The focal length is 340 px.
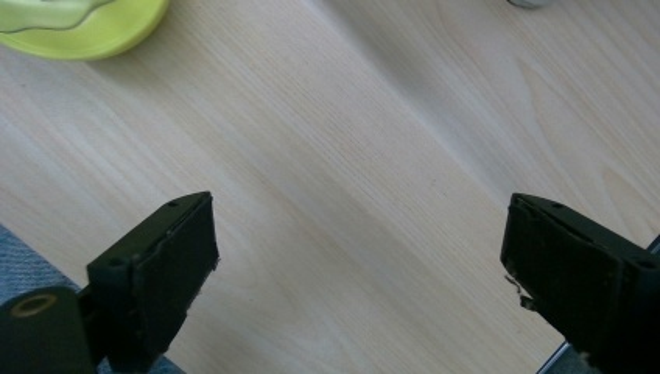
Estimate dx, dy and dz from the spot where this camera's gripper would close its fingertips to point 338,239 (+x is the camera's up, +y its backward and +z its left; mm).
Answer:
(-23, -78, 4)

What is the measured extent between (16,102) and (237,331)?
0.162 m

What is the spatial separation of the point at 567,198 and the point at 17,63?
0.309m

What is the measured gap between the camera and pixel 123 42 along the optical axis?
0.140 metres

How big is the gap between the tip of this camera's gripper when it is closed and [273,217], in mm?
83

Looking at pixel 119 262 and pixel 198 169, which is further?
pixel 198 169

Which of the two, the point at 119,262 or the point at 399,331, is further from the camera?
the point at 399,331

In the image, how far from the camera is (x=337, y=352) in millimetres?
194

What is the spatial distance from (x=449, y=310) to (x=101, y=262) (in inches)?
7.43

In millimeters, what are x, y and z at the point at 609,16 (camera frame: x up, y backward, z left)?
(101, -201, -167)

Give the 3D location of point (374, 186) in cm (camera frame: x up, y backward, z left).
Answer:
(0.0, -19.1, -2.5)

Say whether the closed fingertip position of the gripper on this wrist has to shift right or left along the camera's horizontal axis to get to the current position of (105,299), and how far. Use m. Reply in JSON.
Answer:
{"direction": "left", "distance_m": 0.050}

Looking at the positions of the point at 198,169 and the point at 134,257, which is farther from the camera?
the point at 198,169

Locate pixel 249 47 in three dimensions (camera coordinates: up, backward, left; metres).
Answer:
(0.074, -0.178, 0.042)

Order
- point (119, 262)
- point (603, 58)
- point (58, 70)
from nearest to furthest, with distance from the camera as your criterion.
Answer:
point (119, 262), point (58, 70), point (603, 58)

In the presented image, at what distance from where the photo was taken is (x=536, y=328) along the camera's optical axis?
8.18 inches

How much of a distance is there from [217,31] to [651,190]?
0.275 meters

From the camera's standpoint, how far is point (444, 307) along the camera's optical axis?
0.200 meters

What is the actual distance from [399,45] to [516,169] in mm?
99

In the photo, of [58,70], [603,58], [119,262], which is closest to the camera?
[119,262]

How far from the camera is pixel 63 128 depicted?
17.0 cm

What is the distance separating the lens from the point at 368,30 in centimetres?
18.5

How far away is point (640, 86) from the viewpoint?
0.205 m

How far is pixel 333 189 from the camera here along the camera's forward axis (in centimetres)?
18.8

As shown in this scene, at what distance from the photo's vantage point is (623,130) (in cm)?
20.6

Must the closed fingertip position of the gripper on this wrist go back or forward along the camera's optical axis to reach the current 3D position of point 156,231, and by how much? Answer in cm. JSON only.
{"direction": "back", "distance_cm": 3.9}
